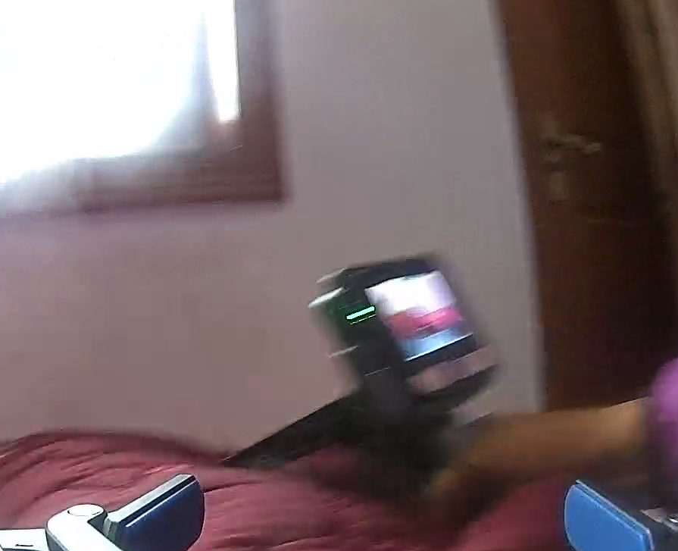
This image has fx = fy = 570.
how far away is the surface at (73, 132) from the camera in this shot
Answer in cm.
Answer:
about 65 centimeters
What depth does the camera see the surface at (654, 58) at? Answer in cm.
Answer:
about 137 centimeters
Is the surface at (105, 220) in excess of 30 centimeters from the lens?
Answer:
yes
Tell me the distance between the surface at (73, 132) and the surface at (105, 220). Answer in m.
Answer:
about 0.15 meters
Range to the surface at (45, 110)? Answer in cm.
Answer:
about 64 centimeters
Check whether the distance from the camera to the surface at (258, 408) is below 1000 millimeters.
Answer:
yes
